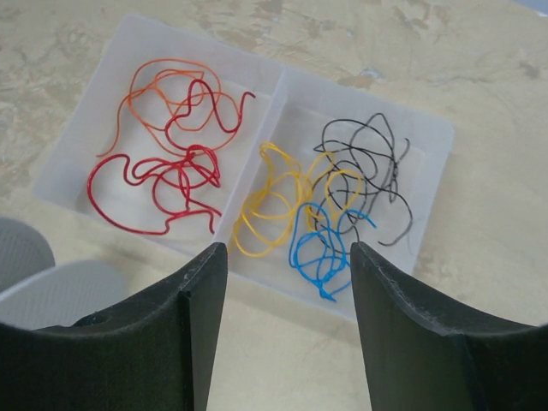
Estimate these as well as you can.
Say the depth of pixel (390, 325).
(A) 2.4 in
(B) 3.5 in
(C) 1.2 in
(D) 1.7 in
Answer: (B) 3.5 in
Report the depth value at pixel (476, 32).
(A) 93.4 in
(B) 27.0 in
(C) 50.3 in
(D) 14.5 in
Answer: (D) 14.5 in
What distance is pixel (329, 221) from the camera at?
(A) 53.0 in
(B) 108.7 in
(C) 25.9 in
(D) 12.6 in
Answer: (D) 12.6 in
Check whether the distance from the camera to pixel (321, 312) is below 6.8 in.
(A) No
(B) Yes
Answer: (A) No
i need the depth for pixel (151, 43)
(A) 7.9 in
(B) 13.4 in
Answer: (B) 13.4 in
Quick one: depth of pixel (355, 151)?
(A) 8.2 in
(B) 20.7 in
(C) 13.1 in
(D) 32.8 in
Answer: (C) 13.1 in
